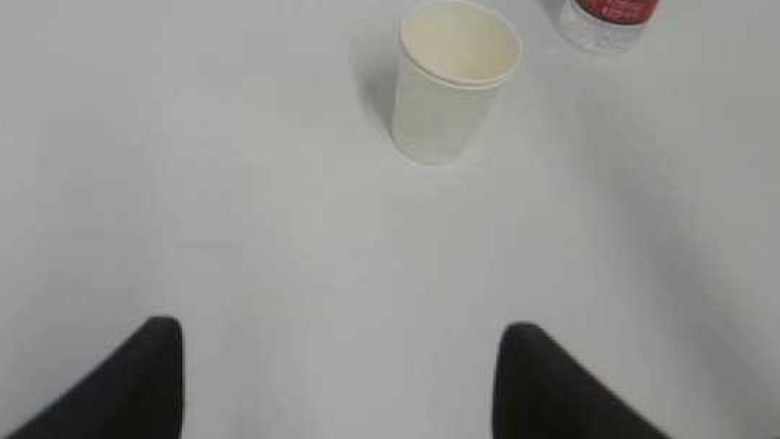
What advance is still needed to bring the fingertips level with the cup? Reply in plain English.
Still 0.34 m.

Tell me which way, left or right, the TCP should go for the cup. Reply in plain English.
Pretty sure it's right.

